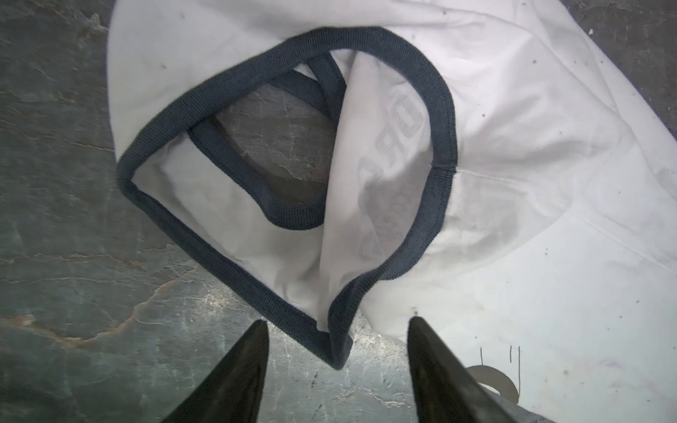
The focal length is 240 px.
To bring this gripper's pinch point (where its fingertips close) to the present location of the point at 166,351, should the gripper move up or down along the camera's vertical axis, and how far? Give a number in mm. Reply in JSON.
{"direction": "down", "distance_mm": 34}

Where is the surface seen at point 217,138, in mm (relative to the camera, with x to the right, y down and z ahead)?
(-77, -39, 150)

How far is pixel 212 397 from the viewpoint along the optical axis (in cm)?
6.1

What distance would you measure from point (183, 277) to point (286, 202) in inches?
3.04

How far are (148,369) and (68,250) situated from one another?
0.265 ft

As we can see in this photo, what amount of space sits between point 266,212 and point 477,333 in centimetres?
18.7

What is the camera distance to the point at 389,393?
175 mm

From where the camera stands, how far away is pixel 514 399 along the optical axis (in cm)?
19.6

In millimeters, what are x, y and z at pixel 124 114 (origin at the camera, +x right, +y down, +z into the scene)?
(-123, -48, 136)

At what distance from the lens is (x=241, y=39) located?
14.1cm

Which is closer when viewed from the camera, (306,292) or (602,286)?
(306,292)

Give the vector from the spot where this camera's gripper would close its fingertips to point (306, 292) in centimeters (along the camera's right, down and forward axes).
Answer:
(-2.1, 0.6, 6.8)

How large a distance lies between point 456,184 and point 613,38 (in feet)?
0.778

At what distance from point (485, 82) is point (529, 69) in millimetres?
28

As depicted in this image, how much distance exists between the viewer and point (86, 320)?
0.453ft

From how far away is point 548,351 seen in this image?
204 mm

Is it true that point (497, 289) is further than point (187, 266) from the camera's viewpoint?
Yes

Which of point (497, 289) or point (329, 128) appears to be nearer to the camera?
point (329, 128)

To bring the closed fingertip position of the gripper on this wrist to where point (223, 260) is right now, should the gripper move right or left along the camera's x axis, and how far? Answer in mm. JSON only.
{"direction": "left", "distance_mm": 71}

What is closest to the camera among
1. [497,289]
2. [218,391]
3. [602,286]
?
[218,391]

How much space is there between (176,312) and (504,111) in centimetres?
24.1

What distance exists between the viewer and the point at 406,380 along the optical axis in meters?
0.178

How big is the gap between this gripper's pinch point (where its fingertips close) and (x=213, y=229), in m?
0.106

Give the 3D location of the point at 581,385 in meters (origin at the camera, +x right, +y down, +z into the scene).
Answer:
(0.217, 0.151, 0.211)

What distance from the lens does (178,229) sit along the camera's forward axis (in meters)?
0.142

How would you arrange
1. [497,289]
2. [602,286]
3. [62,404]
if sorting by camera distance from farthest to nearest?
[602,286], [497,289], [62,404]

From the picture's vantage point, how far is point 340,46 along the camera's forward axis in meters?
0.149
